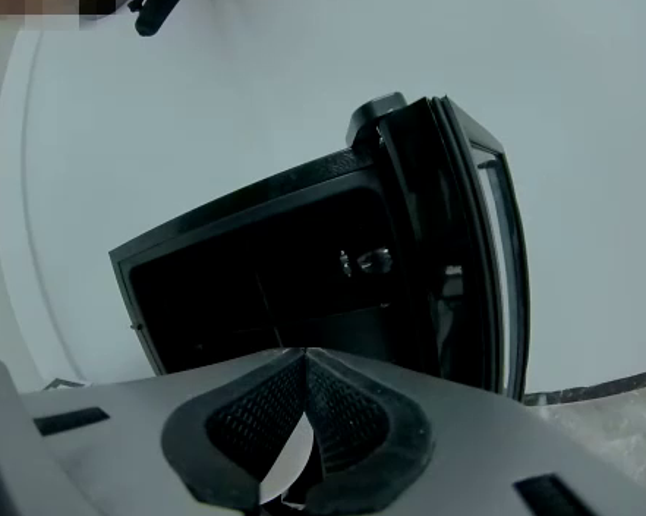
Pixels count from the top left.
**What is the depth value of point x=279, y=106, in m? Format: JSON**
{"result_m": 0.846}

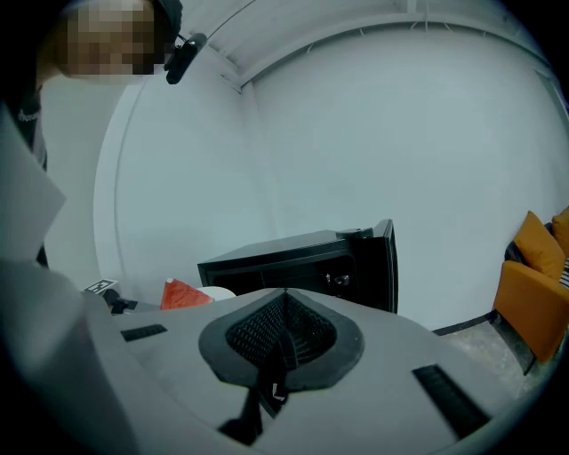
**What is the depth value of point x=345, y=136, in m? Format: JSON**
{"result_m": 0.767}

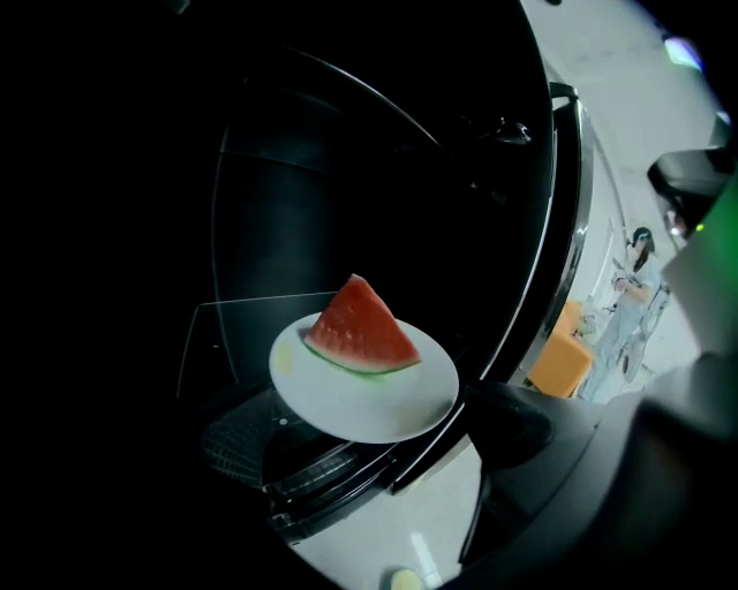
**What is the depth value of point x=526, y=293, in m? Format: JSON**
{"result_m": 0.181}

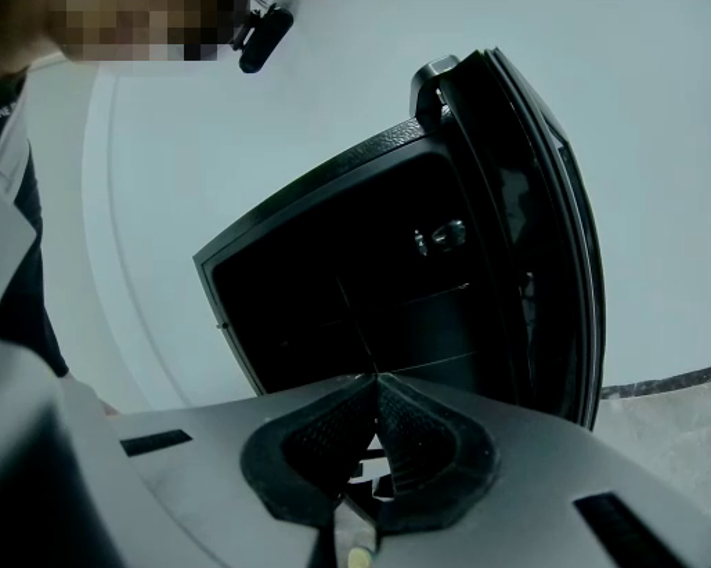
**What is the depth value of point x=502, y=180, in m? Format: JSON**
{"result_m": 0.099}

